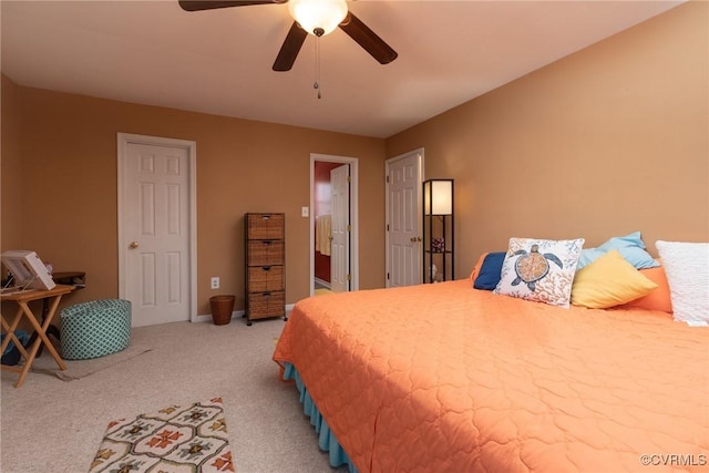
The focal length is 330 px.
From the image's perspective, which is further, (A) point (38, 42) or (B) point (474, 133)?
(B) point (474, 133)

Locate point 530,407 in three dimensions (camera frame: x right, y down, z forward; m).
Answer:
(0.41, 0.40, 0.77)

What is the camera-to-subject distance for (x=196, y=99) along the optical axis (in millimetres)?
3270

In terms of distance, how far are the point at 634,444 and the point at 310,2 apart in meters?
1.89

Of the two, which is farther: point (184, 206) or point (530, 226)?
point (184, 206)

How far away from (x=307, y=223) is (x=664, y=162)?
11.1 ft

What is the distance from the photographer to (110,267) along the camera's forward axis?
3287 millimetres

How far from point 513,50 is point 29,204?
4270 mm

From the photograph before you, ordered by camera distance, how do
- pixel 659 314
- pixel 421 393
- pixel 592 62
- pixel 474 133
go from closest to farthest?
pixel 421 393, pixel 659 314, pixel 592 62, pixel 474 133

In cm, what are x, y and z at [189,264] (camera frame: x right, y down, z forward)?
(-185, 31, 369)

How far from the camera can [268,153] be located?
13.2 ft

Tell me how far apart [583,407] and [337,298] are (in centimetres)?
137

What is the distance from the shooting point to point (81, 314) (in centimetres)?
267

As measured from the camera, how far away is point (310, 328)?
1.72 m

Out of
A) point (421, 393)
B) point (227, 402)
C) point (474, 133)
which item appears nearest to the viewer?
point (421, 393)

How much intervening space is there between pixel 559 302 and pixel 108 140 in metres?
4.08

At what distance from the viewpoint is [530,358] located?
1054mm

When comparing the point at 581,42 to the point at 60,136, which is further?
the point at 60,136

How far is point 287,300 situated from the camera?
4156mm

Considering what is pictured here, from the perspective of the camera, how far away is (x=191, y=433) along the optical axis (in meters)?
1.64

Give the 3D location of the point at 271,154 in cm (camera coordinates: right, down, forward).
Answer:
(-101, -101, 404)

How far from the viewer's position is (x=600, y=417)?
2.36ft

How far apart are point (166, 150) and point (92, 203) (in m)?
0.89
